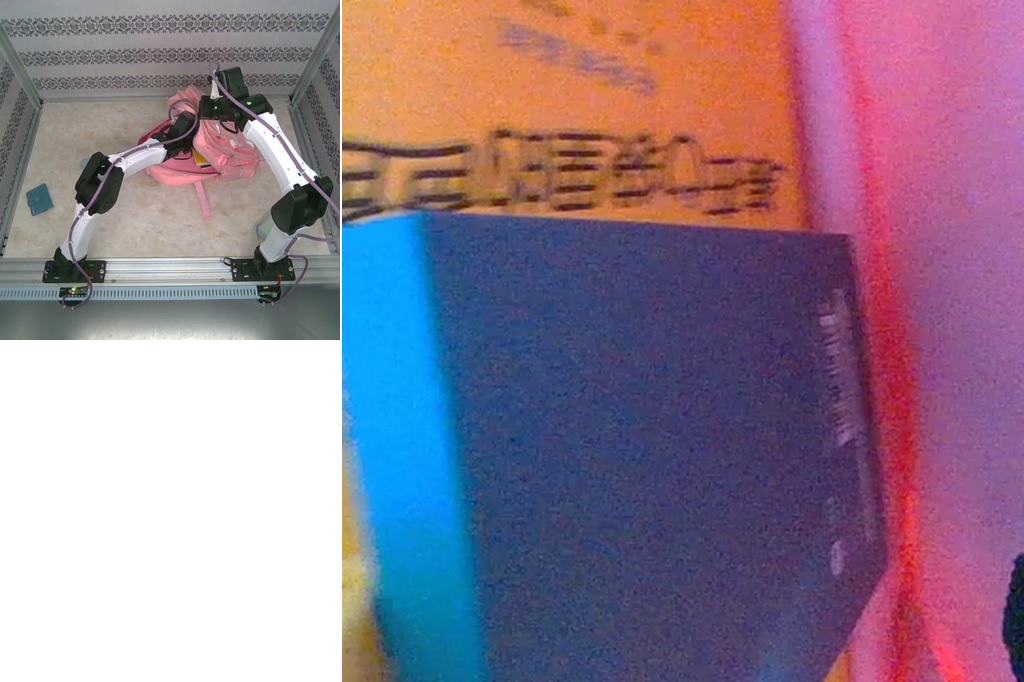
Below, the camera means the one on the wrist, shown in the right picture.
### Using depth, how far is the surface at (514, 558) from the surface at (648, 367)?
3.3 cm

### Let me know the depth of the blue-grey book @ (627, 482).
9.3 cm

### Compare the depth of the surface at (648, 367) and the surface at (514, 558); which is closer to the camera?
The surface at (514, 558)

### I'm wondering how far the surface at (507, 650) is from the blue-grey book @ (627, 482).
2.5 cm

### Tell me how far into the scene the surface at (631, 642) sits, measured from the camera.
9.1 cm

